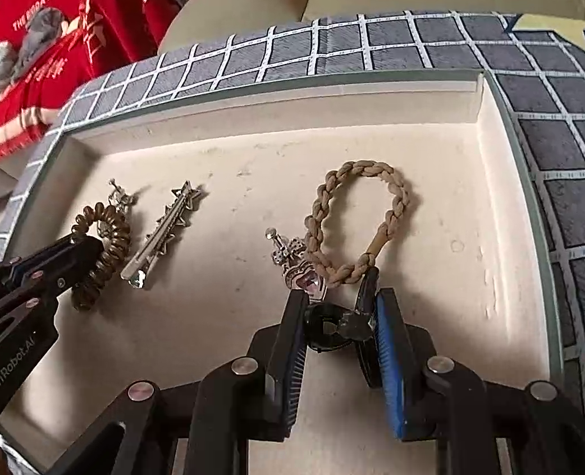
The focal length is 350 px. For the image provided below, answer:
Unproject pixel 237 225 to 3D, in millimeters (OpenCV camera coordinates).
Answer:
(-27, -5, 166)

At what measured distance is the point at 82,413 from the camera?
14.2 centimetres

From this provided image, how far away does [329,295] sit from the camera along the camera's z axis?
136 millimetres

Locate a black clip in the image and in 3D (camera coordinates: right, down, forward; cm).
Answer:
(335, 328), at (1.4, 3.2, 11.7)

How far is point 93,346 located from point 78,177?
0.14 meters

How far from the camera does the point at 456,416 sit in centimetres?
5.6

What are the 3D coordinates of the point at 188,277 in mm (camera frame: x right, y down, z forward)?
(-50, 20, 160)

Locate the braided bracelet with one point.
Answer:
(357, 218)

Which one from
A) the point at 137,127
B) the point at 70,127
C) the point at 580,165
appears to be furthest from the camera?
the point at 70,127

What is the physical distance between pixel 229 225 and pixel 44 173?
0.17 metres

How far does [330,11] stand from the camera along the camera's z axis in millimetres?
454

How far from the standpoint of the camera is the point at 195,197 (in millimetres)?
181

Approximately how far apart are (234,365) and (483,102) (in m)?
0.15

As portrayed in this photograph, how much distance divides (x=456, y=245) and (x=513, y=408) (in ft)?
0.28

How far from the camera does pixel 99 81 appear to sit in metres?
0.32

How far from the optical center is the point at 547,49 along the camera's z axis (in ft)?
0.57

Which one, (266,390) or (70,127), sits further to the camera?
(70,127)

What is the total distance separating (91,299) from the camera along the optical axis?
164mm

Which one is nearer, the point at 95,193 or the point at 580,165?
the point at 580,165
